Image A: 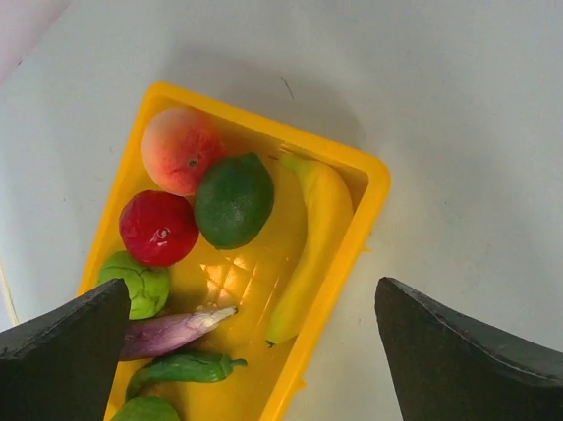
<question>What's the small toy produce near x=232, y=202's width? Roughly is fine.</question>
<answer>~0.07 meters</answer>
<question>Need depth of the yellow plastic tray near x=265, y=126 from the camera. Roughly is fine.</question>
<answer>~0.32 meters</answer>
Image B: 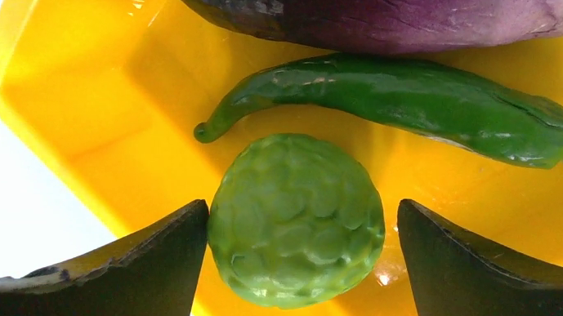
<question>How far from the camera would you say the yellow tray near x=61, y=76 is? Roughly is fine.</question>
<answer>~0.16 meters</answer>
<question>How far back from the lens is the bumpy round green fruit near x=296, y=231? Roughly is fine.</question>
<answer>~0.11 meters</answer>
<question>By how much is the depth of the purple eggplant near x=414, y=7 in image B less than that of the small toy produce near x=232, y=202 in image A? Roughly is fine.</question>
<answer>0.23 meters</answer>
